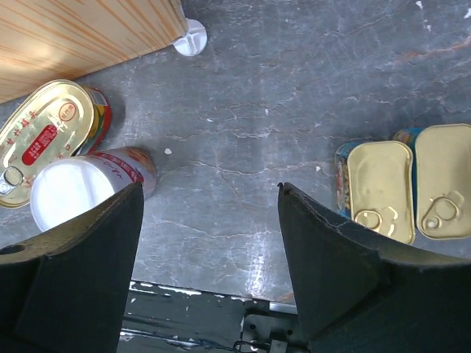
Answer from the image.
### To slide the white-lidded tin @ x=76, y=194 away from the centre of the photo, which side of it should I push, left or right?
right

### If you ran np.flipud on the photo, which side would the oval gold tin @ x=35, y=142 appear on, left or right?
left

